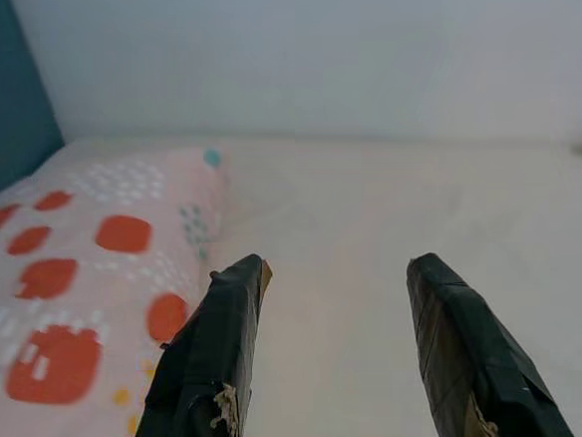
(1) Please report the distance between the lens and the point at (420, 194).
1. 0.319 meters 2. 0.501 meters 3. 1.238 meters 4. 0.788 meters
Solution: 4.
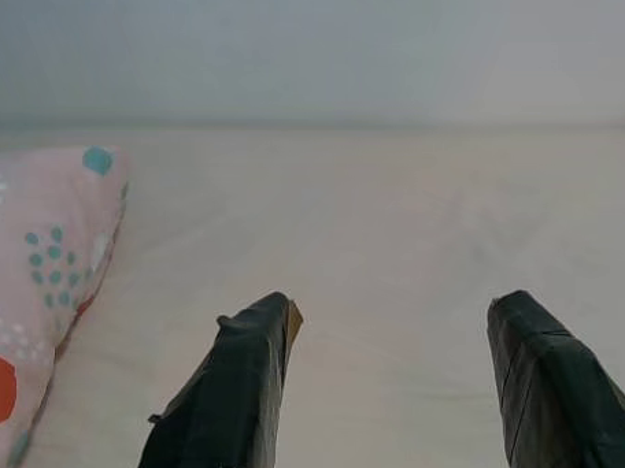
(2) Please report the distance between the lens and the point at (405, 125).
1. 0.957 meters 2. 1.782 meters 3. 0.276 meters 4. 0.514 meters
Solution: 1.
